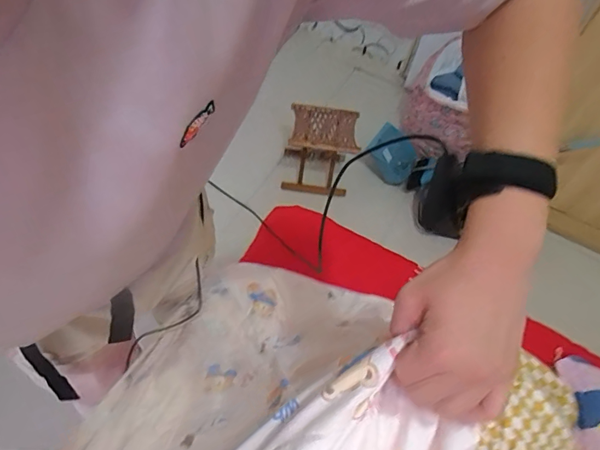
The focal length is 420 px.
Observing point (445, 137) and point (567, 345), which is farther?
point (445, 137)

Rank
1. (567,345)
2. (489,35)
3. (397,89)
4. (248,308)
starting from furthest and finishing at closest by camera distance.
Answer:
(397,89), (567,345), (248,308), (489,35)

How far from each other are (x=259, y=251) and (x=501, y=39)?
936 mm

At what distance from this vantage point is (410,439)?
36.4 cm

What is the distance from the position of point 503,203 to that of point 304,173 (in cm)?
164.2

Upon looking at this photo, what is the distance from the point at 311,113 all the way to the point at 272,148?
329 millimetres

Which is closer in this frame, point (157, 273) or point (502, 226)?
point (502, 226)

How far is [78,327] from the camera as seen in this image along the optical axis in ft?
2.078

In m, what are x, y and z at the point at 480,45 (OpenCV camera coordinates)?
(0.154, -0.153, 0.358)

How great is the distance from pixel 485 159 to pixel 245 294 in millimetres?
762

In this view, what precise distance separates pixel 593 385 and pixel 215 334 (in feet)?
3.037

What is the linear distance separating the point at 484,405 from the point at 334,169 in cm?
167.0

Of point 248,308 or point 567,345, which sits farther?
point 567,345

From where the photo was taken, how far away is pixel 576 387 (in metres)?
1.022

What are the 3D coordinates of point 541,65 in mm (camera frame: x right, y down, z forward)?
(183, -121, 317)

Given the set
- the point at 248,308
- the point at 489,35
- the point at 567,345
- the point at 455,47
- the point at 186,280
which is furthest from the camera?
the point at 455,47

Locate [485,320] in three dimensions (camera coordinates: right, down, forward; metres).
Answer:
(0.128, 0.066, 0.289)

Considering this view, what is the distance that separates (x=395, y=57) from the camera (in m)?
2.287

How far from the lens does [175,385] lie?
2.457ft

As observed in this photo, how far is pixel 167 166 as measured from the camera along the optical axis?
0.291 meters

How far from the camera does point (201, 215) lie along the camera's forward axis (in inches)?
30.41

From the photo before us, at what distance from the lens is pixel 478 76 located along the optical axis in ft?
1.185

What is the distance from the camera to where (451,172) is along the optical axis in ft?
1.181
